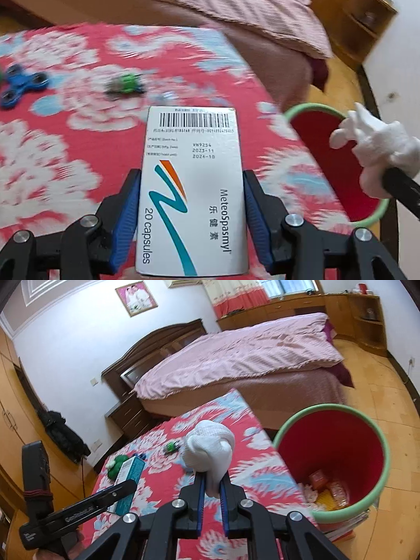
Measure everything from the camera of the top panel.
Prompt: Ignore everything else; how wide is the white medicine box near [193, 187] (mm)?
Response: 47mm

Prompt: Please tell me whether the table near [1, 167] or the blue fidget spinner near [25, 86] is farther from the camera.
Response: the blue fidget spinner

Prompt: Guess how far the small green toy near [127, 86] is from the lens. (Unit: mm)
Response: 273mm

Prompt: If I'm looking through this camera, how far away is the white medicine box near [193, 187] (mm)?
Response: 107mm

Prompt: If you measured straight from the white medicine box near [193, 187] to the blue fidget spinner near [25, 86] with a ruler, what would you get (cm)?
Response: 25.0cm

